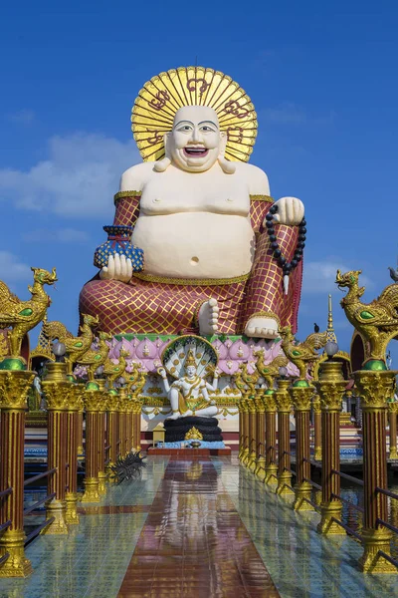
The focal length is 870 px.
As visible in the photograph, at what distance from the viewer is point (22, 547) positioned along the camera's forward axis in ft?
24.5

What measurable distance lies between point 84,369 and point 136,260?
360 centimetres

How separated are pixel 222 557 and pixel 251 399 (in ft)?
32.9

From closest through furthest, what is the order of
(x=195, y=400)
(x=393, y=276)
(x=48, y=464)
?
1. (x=393, y=276)
2. (x=48, y=464)
3. (x=195, y=400)

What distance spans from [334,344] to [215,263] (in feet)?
56.7

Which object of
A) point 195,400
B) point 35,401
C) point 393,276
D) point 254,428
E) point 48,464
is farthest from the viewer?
point 35,401

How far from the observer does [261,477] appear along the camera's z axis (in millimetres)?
15891

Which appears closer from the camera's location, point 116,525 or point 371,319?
point 371,319

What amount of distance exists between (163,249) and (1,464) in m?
19.1

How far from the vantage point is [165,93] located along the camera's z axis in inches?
1160

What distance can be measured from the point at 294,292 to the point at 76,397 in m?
17.6

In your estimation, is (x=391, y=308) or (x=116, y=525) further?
(x=116, y=525)

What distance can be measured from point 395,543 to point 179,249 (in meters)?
16.8

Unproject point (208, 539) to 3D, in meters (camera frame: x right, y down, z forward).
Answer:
(0.10, 2.50, 9.07)

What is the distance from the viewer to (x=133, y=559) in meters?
8.03

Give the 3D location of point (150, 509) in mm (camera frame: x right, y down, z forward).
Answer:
(-637, 2780, 11516)

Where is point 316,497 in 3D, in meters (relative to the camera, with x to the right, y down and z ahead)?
(1.93, 3.25, 14.27)

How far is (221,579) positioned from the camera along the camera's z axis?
7207 mm

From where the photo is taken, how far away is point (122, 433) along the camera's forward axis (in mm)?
18281

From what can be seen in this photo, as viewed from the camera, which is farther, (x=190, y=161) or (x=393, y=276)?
(x=190, y=161)

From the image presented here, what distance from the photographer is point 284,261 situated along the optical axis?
25.8 m

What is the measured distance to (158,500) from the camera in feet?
41.0

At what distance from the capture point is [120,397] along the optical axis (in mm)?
16594
